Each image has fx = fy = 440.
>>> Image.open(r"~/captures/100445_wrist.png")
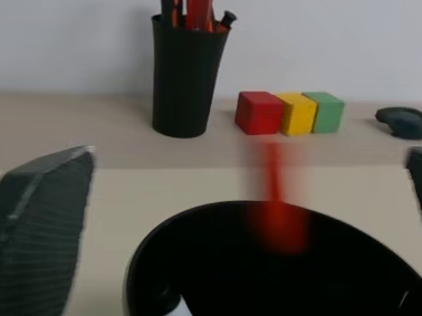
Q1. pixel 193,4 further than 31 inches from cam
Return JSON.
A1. {"answer": false}

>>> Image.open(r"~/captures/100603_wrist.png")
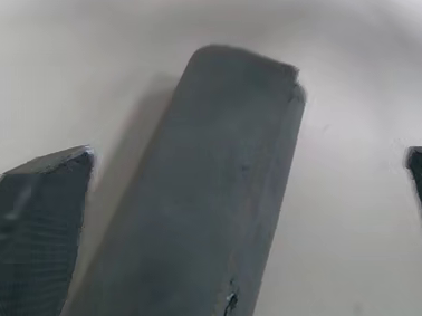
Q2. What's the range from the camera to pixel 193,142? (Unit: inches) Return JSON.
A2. {"answer_in": 6.8}

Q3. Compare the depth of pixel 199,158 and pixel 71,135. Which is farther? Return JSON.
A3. {"answer": "pixel 71,135"}

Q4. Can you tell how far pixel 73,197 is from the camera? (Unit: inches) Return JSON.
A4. {"answer_in": 3.5}

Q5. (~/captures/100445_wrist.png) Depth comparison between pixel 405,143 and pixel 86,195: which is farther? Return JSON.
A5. {"answer": "pixel 405,143"}

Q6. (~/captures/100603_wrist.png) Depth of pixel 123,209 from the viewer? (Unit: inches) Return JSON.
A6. {"answer_in": 6.4}

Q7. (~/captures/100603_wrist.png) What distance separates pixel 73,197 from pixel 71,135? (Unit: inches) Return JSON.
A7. {"answer_in": 4.5}

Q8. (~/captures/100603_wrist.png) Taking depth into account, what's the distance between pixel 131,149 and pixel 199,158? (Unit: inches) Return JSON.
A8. {"answer_in": 1.8}

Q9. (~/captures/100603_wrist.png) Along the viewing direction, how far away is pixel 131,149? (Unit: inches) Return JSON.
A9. {"answer_in": 7.9}

